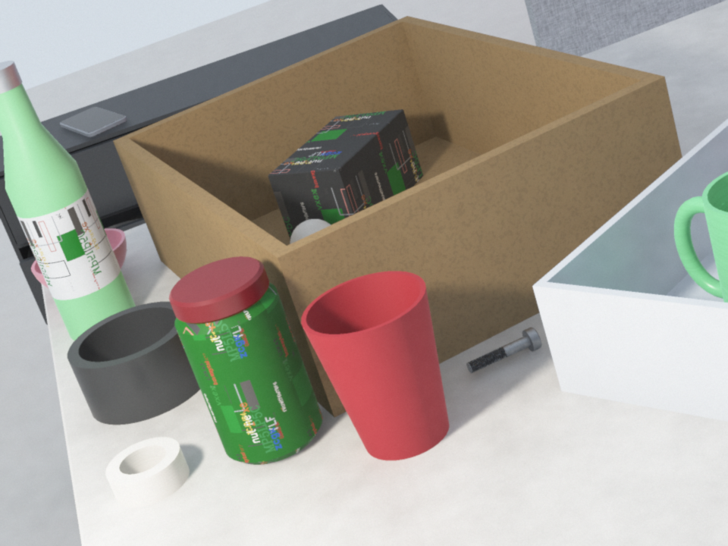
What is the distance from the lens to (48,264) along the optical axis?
3.675 feet

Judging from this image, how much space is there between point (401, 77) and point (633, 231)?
46.1 cm

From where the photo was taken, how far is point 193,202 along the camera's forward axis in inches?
40.15

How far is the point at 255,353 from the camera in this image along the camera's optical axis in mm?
848

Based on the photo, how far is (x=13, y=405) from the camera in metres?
2.85

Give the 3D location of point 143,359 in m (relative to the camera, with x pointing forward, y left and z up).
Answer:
(0.972, 0.154, -0.060)

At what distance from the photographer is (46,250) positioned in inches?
43.82

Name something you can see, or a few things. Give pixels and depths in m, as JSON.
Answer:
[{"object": "bottle", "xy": [58, 214], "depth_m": 1.100}]

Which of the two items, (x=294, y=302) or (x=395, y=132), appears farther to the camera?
(x=395, y=132)

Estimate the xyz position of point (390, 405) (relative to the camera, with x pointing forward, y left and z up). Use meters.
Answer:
(0.820, -0.015, -0.078)

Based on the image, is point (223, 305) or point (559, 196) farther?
point (559, 196)

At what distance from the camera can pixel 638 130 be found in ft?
3.12

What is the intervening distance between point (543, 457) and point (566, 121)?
24.5cm

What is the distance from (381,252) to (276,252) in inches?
2.73

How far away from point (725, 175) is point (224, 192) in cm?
55.4

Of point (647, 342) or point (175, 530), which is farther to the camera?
point (175, 530)

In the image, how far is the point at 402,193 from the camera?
0.90 metres

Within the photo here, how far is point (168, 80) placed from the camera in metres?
2.35
